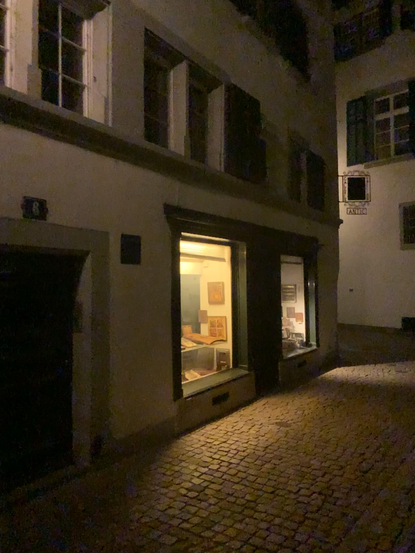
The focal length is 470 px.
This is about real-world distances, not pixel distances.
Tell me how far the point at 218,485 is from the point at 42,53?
3.70 metres

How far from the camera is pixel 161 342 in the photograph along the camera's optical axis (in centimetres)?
484

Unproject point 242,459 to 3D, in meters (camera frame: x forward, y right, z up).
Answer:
(4.25, 0.32, -1.66)

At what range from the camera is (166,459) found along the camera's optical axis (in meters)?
4.23

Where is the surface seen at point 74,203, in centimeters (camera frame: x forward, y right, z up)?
(389, -111, 61)

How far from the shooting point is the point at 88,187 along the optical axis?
13.2 ft

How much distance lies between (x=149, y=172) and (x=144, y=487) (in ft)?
9.53

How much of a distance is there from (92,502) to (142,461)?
0.79m

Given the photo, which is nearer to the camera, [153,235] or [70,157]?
[70,157]

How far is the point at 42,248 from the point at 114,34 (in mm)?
2197

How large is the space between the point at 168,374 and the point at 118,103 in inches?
108

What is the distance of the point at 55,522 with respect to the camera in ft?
10.3

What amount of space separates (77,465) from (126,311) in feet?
4.60

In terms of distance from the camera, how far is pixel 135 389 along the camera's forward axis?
180 inches

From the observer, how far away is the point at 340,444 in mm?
4683

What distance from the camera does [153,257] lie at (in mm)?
4786

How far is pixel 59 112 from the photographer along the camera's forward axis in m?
3.71

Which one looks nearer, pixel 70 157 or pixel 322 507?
pixel 322 507

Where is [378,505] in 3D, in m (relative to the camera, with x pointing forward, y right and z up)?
(3.50, 1.28, -1.71)

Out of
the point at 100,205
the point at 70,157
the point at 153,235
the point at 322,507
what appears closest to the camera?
the point at 322,507

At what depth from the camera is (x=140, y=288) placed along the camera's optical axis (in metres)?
4.64

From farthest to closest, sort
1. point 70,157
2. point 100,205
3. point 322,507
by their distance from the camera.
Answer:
1. point 100,205
2. point 70,157
3. point 322,507
